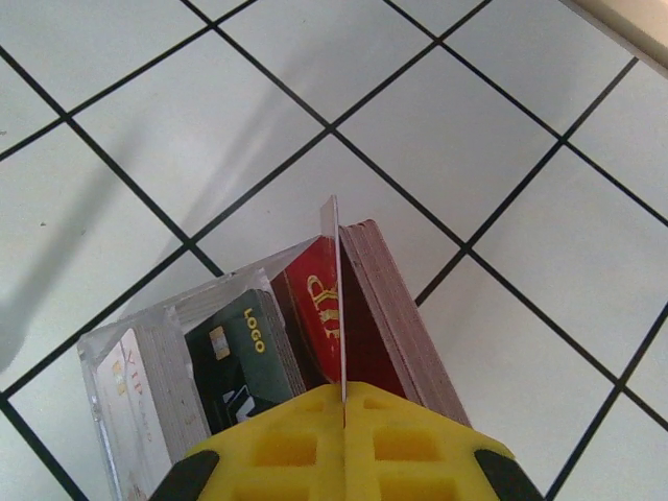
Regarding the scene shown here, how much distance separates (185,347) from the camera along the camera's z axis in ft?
0.448

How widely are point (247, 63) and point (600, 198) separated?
8.67 inches

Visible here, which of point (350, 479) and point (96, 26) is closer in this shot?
point (350, 479)

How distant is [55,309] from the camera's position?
0.185 meters

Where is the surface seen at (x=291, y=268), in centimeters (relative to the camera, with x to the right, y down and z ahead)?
(-1.4, 0.5, 13.9)

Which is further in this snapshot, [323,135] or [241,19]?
[241,19]

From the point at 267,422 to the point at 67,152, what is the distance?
0.204 meters

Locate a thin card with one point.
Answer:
(338, 271)

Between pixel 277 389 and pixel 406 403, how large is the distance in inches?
2.40

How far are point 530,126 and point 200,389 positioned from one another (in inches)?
9.17

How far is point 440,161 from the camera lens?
0.233 metres

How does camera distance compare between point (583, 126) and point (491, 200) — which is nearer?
point (491, 200)

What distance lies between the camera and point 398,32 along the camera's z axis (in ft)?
0.858

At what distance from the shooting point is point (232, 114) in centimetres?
22.9

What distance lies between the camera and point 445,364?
0.196m

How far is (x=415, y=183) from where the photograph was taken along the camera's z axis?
0.744 feet

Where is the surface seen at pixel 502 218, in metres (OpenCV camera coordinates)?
(0.093, -0.020, 0.226)

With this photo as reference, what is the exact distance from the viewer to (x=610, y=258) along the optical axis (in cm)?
22.5
